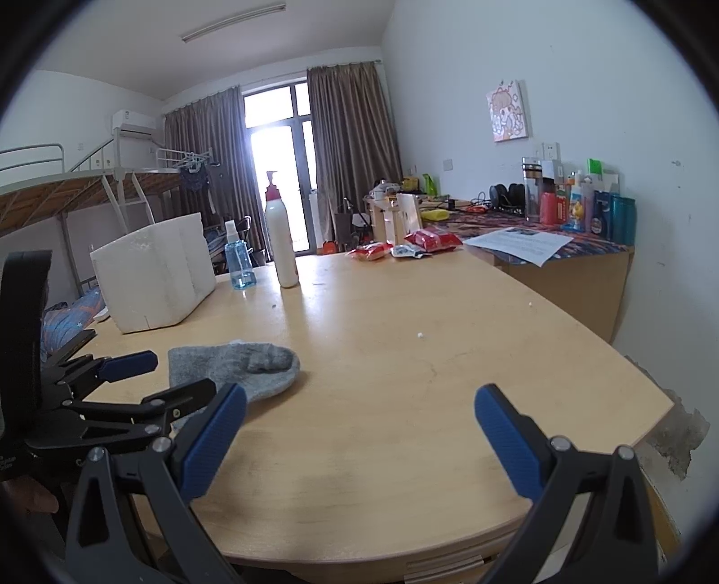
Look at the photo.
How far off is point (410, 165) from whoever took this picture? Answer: around 286.0 cm
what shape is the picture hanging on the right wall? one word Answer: rectangular
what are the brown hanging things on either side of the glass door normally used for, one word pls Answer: shading
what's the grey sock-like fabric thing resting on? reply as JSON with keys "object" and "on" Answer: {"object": "grey fabric item", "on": "wooden table"}
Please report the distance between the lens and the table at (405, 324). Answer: around 29.3 cm
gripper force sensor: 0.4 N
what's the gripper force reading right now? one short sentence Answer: The gripper force sensor reads 0.4 N.
